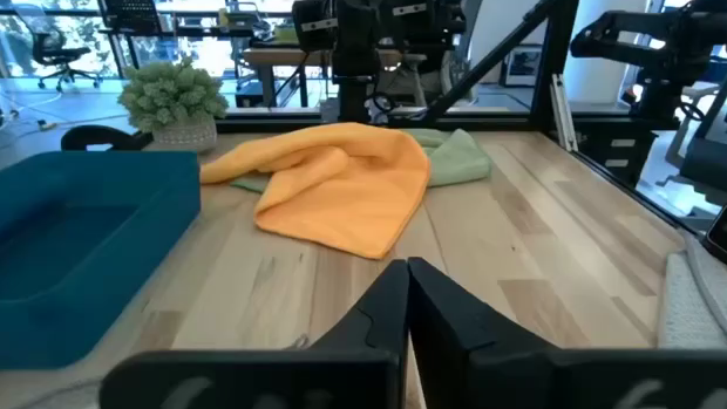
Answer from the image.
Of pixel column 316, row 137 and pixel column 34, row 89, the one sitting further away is pixel column 34, row 89.
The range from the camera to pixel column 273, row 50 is 6.6 ft.
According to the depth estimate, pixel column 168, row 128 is 1.9 ft from the camera.
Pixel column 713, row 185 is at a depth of 5.5 ft.
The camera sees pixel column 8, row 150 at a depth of 10.1 ft.
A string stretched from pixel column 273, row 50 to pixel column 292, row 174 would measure 5.8 ft.
